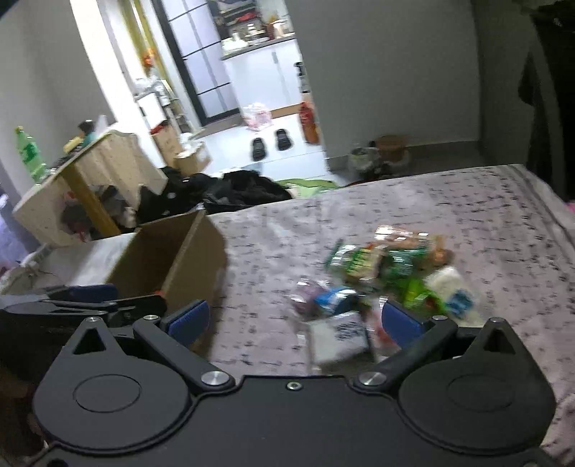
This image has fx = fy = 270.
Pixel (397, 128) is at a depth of 125.9 centimetres.
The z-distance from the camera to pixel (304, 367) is 28.0 centimetres.
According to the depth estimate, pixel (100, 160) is 100.3 centimetres from the camera.
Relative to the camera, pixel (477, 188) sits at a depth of 38.8 centimetres.
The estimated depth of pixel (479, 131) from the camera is 117.4 centimetres.
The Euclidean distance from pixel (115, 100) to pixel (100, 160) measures 55.8 centimetres.
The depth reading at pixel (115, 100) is 122.9 centimetres.
